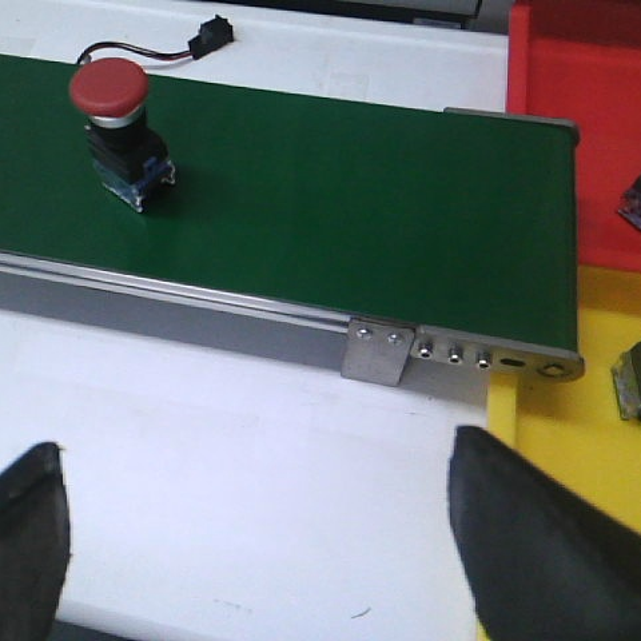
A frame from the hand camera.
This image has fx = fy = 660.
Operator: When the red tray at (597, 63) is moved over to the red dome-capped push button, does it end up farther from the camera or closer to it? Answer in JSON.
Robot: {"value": "closer"}
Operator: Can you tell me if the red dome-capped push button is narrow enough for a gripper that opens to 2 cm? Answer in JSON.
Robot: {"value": false}
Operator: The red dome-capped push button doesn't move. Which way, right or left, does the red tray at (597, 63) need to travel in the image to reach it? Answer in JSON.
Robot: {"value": "left"}
